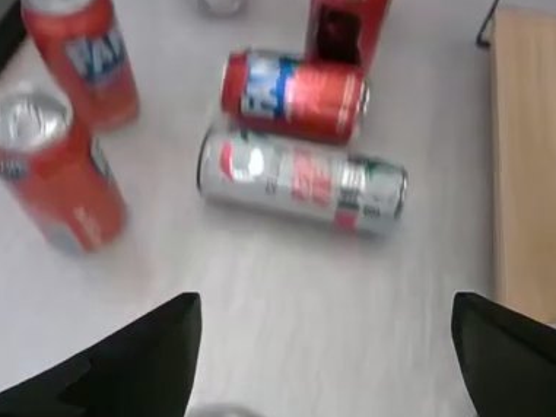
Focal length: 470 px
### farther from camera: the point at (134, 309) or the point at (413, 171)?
the point at (413, 171)

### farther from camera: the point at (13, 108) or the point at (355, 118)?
the point at (355, 118)

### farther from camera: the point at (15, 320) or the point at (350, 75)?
the point at (350, 75)

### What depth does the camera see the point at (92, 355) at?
7.2 cm

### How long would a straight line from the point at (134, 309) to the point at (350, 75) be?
25.3 cm

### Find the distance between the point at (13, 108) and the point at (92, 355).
25.8 cm

